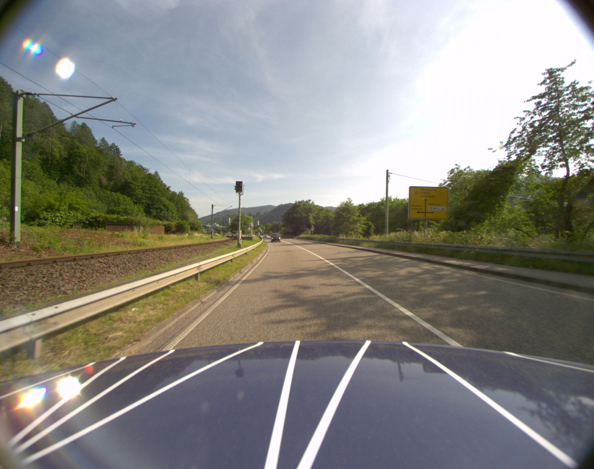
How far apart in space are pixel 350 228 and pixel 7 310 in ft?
112

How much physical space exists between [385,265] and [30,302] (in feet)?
35.7

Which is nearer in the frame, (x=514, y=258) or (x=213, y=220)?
(x=514, y=258)

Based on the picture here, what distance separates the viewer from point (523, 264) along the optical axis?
7104mm

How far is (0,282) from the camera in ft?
15.2

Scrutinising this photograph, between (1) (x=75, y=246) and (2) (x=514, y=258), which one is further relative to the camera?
(1) (x=75, y=246)

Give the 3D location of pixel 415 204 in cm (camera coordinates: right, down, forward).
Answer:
(805, -221, 1431)

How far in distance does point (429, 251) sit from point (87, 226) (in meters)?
52.0

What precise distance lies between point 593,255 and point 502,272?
1888 millimetres

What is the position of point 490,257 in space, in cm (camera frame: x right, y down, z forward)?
(771, 81, 835)

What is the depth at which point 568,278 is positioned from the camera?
18.3 feet

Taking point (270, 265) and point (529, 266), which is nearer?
point (529, 266)

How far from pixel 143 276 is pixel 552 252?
1356cm

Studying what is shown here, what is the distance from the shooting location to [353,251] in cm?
1692

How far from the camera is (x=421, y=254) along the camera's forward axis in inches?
462

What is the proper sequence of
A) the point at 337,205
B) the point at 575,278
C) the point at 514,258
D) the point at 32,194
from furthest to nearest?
the point at 337,205
the point at 32,194
the point at 514,258
the point at 575,278

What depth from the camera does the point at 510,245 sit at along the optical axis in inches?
341

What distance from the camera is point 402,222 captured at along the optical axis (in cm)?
4679

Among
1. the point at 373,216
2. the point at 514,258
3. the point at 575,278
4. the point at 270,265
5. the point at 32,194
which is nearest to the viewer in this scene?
the point at 575,278

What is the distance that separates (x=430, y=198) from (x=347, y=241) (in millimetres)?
12840

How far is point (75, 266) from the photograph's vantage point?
6.36m

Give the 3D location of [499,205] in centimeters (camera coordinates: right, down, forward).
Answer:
(1632, -256, 1695)

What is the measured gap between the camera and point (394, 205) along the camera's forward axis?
55.0 metres
